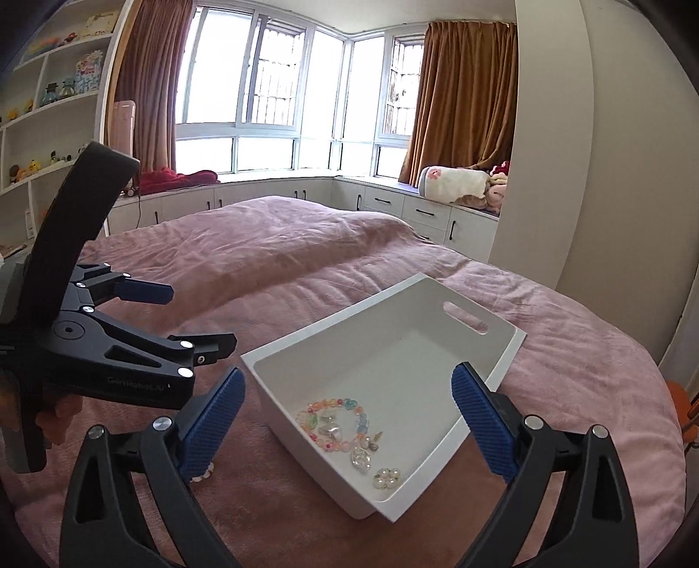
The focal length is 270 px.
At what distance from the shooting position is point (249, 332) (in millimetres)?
361

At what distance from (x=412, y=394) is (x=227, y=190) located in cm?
165.7

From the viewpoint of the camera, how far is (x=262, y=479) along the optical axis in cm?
20.5

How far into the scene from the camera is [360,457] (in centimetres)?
24.3

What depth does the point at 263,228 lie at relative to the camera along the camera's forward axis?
829 mm

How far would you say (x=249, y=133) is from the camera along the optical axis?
77.16 inches

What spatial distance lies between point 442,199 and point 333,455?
1.618 meters

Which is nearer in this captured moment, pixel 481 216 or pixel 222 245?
pixel 222 245

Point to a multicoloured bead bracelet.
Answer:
(334, 422)

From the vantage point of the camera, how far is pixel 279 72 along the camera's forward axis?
1.890m

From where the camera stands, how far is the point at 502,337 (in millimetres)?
320

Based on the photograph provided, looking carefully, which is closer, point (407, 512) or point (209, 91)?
point (407, 512)

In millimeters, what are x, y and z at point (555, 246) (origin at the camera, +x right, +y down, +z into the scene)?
(926, -200, 934)

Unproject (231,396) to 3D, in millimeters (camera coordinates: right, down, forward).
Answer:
(-46, 41, 93)

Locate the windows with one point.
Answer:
[318, 151]

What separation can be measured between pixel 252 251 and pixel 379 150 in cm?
236.6

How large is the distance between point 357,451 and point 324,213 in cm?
84.3

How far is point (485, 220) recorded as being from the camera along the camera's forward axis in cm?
140.3

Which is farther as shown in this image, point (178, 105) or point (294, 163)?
point (294, 163)
